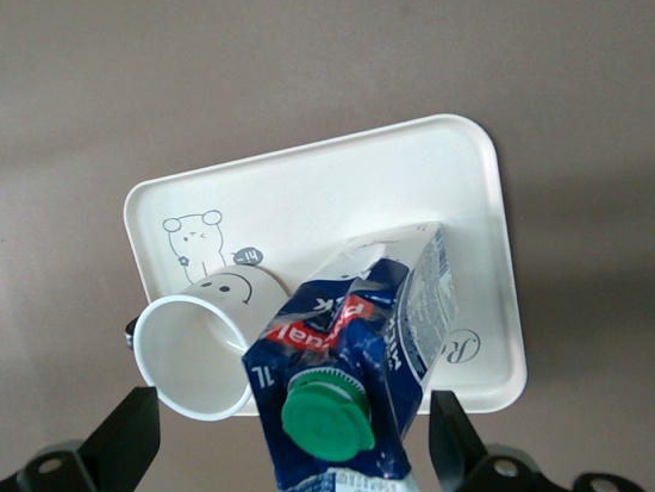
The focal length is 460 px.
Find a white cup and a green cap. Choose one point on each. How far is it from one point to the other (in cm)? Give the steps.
White cup: pixel (192, 336), depth ≈ 38.2 cm
Green cap: pixel (324, 413), depth ≈ 16.0 cm
Difference in the image plane ≈ 11.4 cm
Depth difference = 38.2 - 16.0 = 22.2 cm
Total distance = √(difference in the image plane² + depth difference²) = √(11.4² + 22.2²) = 25.0 cm
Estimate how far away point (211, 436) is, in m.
0.450
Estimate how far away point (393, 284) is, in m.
0.211
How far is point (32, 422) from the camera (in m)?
0.529
